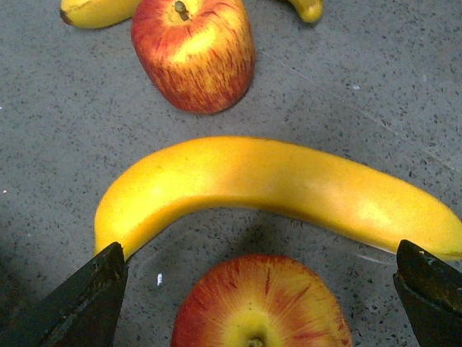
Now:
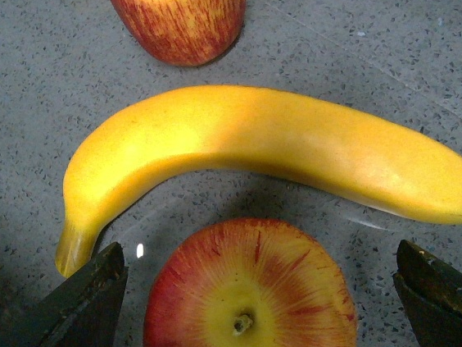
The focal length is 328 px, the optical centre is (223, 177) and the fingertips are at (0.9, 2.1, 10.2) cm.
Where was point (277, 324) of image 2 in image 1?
[283, 346]
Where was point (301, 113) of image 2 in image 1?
[303, 163]
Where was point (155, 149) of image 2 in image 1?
[177, 191]
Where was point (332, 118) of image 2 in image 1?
[330, 168]
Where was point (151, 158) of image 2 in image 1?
[174, 199]
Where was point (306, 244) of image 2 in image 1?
[308, 278]
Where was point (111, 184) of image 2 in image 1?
[138, 221]
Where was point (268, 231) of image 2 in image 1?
[276, 267]
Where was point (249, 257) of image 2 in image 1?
[260, 290]
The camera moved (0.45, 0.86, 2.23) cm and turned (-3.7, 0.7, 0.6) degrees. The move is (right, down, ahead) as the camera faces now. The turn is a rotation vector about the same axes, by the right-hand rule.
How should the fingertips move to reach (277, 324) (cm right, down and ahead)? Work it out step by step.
In image 1: (283, 346)
Lens distortion: small
Corrected for the turn = (283, 346) rotated by (3.7, -0.7, -0.6) degrees = (279, 319)
Disparity in y = 319 − 324 = -5 px, too small to triangulate
Estimated depth ≈ 8.7 cm
Right of the camera = (x − centre x) × depth ÷ focal length = (277 − 223) × 8.7 ÷ 328 = 1.4 cm
Down from the camera = (y − centre y) × depth ÷ focal length = (324 − 177) × 8.7 ÷ 328 = 3.9 cm
From the fingertips = (right, down, depth) − fingertips = (1.4, 3.9, 8.7) − (0.9, 2.1, 10.2) = (0.5, 1.8, -1.5) cm
Between the fingers? yes
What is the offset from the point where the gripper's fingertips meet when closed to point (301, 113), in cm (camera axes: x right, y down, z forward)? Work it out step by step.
In image 1: (303, 163)
Lens distortion: small
Corrected for the turn = (303, 163) rotated by (3.7, -0.7, -0.6) degrees = (299, 141)
Disparity in y = 141 − 113 = 28 px
Pixels from centre = 141 − 177 = -36 px
Depth = (focal length × move down − pixels from centre × move ahead) ÷ disparity = (328 × 0.86 − (-36) × 2.23) ÷ 28 = (282.08 − (-80.28)) ÷ 28 = 362.36 ÷ 28 = 12.9 cm
Right of the camera = (x − centre x) × depth ÷ focal length = (301 − 223) × 12.9 ÷ 328 = 3.1 cm
Down from the camera = (y − centre y) × depth ÷ focal length = (113 − 177) × 12.9 ÷ 328 = -2.5 cm
From the fingertips = (right, down, depth) − fingertips = (3.1, -2.5, 12.9) − (0.9, 2.1, 10.2) = (2.2, -4.6, 2.7) cm
Between the fingers? no
